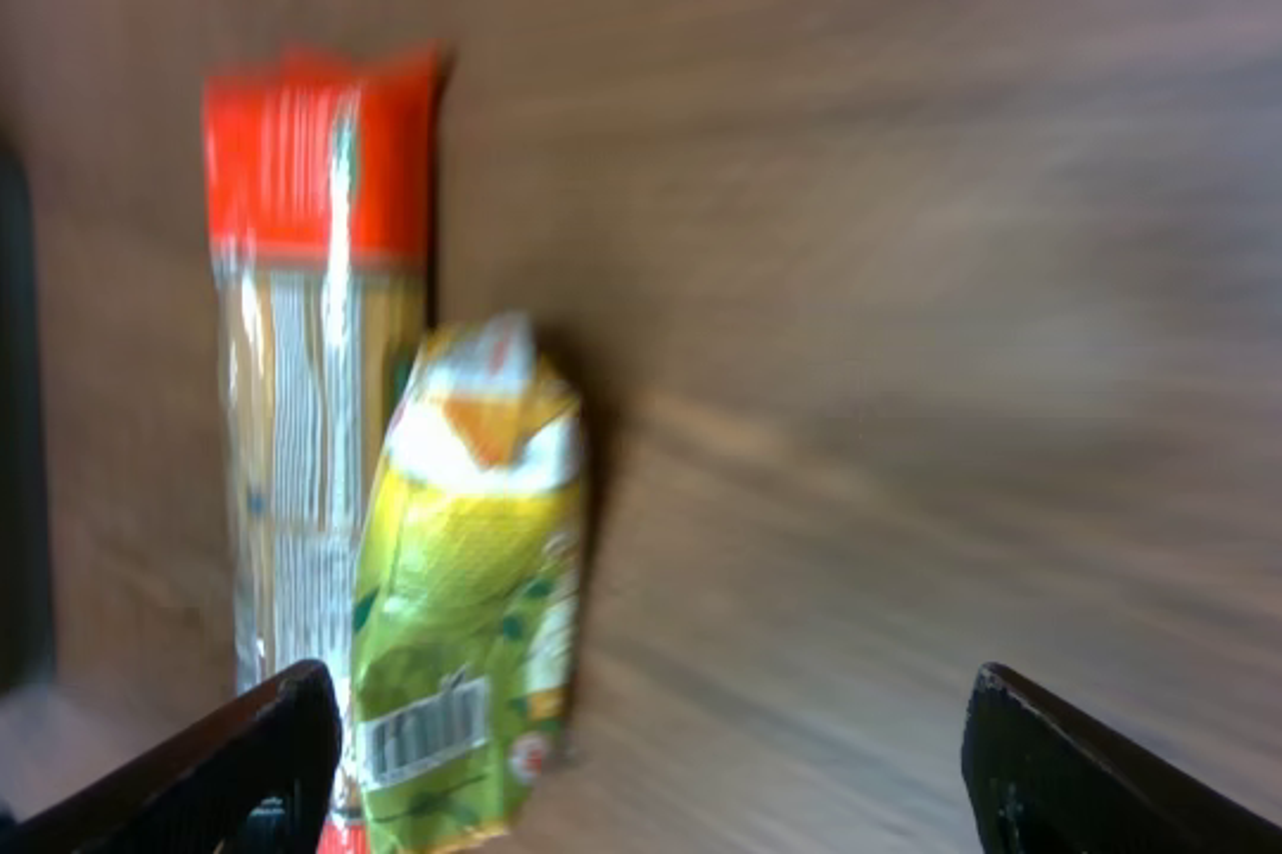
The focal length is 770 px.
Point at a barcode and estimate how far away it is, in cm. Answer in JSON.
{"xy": [430, 731], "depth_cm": 20.3}
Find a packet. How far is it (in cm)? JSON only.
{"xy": [473, 525], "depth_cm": 18.2}
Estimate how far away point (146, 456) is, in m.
0.368
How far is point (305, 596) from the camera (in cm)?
24.4
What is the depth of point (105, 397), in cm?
38.3
